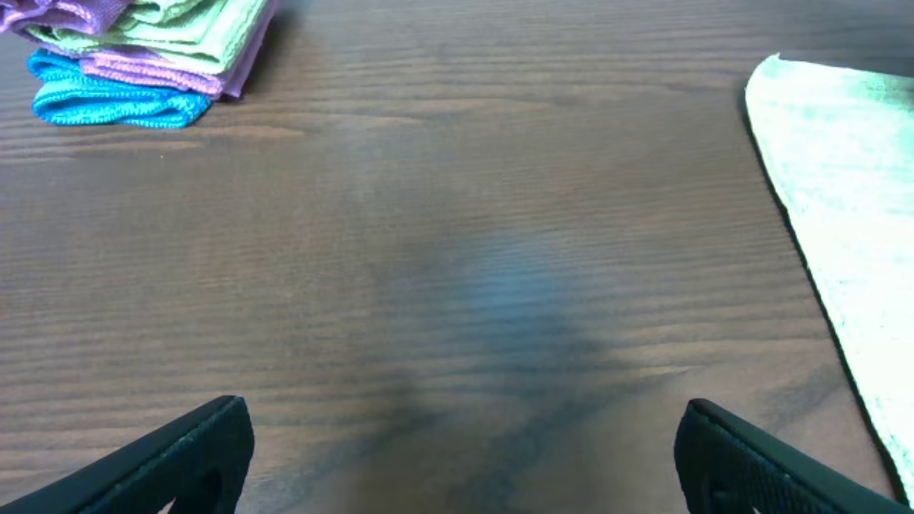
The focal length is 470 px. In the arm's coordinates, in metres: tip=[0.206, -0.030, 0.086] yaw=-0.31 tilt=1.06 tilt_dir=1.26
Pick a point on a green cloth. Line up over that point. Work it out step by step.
Green cloth: at (197, 40)
Going straight down, the gripper lands at: (457, 492)
Gap right in the picture ≈ -0.147 m
Gap up in the picture ≈ 0.219 m
Picture right, in the arm's axes = (cos(yaw), sin(yaw)) = (cos(-0.31), sin(-0.31)) = (0.952, -0.305)
Picture up, in the arm's axes = (-sin(yaw), cos(yaw)) = (0.305, 0.952)
Move = gap right × picture right + gap up × picture up = -0.147 × (0.952, -0.305) + 0.219 × (0.305, 0.952) = (-0.073, 0.253) m
Target = tip + move = (0.206, -0.030) + (-0.073, 0.253) = (0.133, 0.223) m
Length of the move = √((-0.073)² + 0.253²) = 0.263 m
Lined up before the move (within 0.02 m)? 0.263 ≥ 0.02, so no
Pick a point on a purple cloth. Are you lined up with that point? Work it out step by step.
Purple cloth: at (132, 64)
Going straight down, the gripper lands at: (457, 492)
Gap right in the picture ≈ -0.184 m
Gap up in the picture ≈ 0.208 m
Picture right, in the arm's axes = (cos(yaw), sin(yaw)) = (cos(-0.31), sin(-0.31)) = (0.952, -0.305)
Picture up, in the arm's axes = (-sin(yaw), cos(yaw)) = (0.305, 0.952)
Move = gap right × picture right + gap up × picture up = -0.184 × (0.952, -0.305) + 0.208 × (0.305, 0.952) = (-0.112, 0.254) m
Target = tip + move = (0.206, -0.030) + (-0.112, 0.254) = (0.094, 0.224) m
Length of the move = √((-0.112)² + 0.254²) = 0.278 m
Lined up (within 0.02 m)? 0.278 ≥ 0.02, so no
